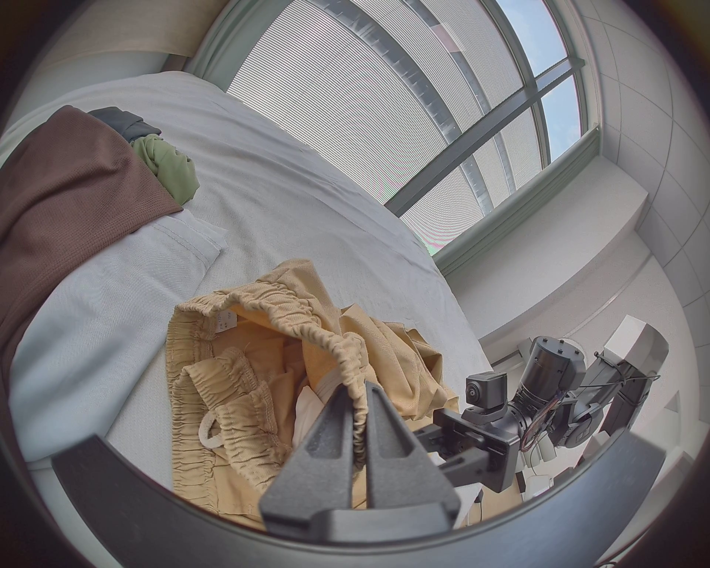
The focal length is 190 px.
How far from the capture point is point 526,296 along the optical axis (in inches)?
56.97

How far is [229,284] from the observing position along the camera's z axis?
0.190 meters

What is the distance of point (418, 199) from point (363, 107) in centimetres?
76.8

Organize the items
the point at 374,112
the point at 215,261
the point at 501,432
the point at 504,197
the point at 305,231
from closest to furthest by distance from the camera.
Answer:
the point at 501,432 < the point at 215,261 < the point at 305,231 < the point at 374,112 < the point at 504,197

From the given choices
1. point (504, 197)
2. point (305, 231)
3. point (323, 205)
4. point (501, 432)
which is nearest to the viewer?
point (501, 432)

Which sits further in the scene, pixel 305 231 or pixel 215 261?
pixel 305 231

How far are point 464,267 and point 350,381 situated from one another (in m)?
2.199

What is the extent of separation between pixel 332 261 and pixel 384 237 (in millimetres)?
420

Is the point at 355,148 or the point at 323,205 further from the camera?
the point at 355,148

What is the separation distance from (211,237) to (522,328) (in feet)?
8.748

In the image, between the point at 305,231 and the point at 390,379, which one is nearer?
the point at 390,379

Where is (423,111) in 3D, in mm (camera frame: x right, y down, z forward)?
(445, -1124, 944)

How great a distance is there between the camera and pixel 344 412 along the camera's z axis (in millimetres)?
62

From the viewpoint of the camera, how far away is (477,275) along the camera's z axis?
180.3cm

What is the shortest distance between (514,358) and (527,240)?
134.6cm

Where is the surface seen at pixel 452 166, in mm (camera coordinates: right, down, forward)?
(711, -861, 1178)

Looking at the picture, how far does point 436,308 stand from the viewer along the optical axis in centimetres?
69.6

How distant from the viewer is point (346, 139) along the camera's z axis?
1016 mm

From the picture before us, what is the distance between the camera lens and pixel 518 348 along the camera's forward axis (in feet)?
5.601

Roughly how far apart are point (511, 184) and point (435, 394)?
209.0cm

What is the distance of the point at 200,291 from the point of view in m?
0.156

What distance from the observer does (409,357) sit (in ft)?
0.688

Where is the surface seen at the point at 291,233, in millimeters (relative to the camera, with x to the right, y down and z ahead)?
(-111, -88, 321)
